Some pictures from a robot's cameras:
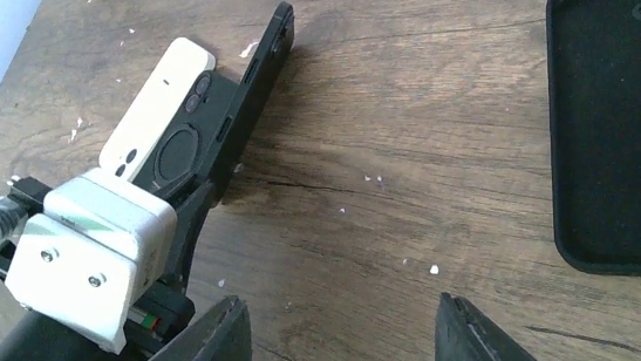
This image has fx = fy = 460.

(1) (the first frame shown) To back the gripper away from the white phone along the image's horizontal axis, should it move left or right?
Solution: right
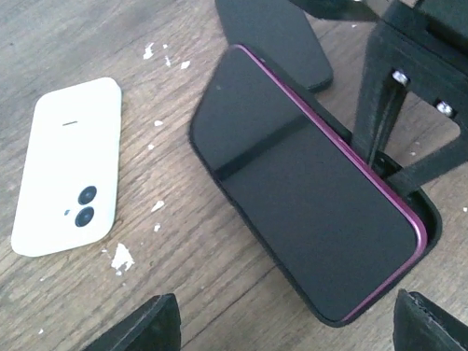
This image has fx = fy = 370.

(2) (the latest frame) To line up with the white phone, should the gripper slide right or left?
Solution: left
